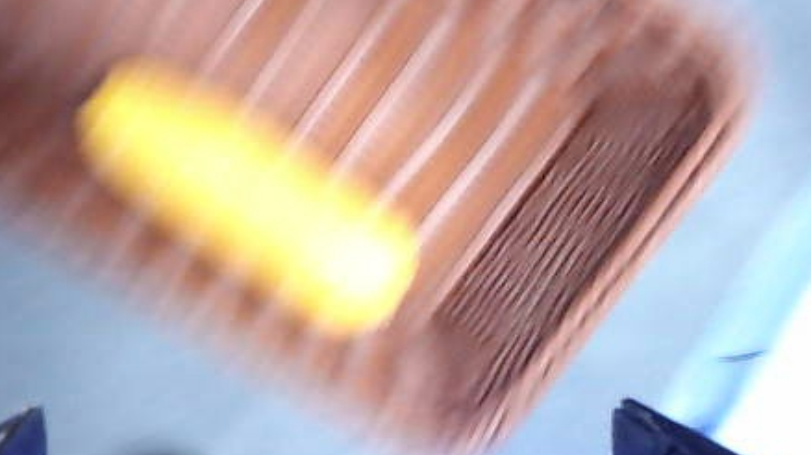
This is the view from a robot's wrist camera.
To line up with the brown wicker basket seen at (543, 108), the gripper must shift right.
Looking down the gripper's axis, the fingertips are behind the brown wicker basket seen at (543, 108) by 318mm.
